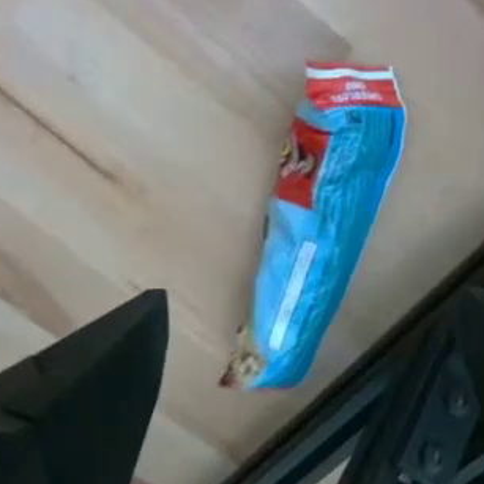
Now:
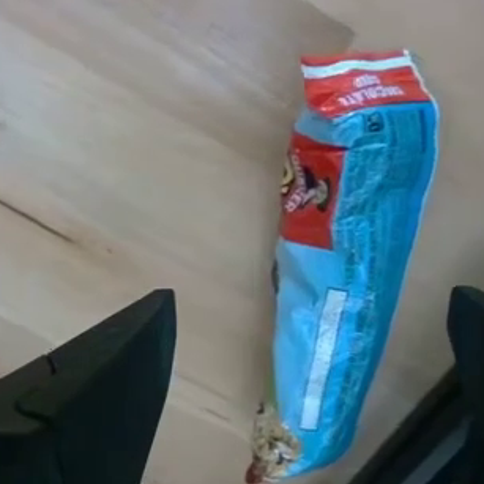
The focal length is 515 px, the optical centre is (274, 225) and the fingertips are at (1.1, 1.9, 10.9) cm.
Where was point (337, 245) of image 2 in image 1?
[315, 207]
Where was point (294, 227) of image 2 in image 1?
[284, 189]
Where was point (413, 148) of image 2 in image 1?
[383, 141]
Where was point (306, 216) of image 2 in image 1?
[295, 182]
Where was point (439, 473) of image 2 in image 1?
[357, 415]
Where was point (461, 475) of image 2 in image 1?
[373, 419]
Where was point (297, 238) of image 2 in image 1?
[286, 198]
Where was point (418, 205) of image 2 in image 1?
[382, 186]
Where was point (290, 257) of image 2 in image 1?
[279, 212]
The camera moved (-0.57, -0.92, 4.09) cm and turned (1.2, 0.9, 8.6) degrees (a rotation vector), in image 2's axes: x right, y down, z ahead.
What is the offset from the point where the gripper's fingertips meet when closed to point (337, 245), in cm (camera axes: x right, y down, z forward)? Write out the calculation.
In image 1: (315, 207)
Lens distortion: small
Without the rotation = (315, 207) rotated by (-1.2, -0.9, -8.6) degrees = (305, 212)
Disparity in y = 212 − 245 = -33 px
Pixels from centre = 212 − 225 = -13 px
Depth = (focal length × move down − pixels from centre × move ahead) ÷ disparity = (515 × (-0.92) − (-13) × 4.09) ÷ (-33) = (-473.8 − (-53.17)) ÷ (-33) = -420.63 ÷ (-33) = 12.7 cm
Right of the camera = (x − centre x) × depth ÷ focal length = (337 − 274) × 12.7 ÷ 515 = 1.6 cm
Down from the camera = (y − centre y) × depth ÷ focal length = (245 − 225) × 12.7 ÷ 515 = 0.5 cm
From the fingertips = (right, down, depth) − fingertips = (1.6, 0.5, 12.7) − (1.1, 1.9, 10.9) = (0.5, -1.4, 1.8) cm
Between the fingers? no
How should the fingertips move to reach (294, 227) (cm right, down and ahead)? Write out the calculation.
In image 1: (284, 189)
Lens distortion: small
Without the rotation = (284, 189) rotated by (-1.2, -0.9, -8.6) degrees = (271, 199)
Disparity in y = 199 − 227 = -28 px
Pixels from centre = 199 − 225 = -26 px
Depth = (focal length × move down − pixels from centre × move ahead) ÷ disparity = (515 × (-0.92) − (-26) × 4.09) ÷ (-28) = (-473.8 − (-106.34)) ÷ (-28) = -367.46 ÷ (-28) = 13.1 cm
Right of the camera = (x − centre x) × depth ÷ focal length = (294 − 274) × 13.1 ÷ 515 = 0.5 cm
Down from the camera = (y − centre y) × depth ÷ focal length = (227 − 225) × 13.1 ÷ 515 = 0.1 cm
From the fingertips = (right, down, depth) − fingertips = (0.5, 0.1, 13.1) − (1.1, 1.9, 10.9) = (-0.6, -1.8, 2.2) cm
Between the fingers? no
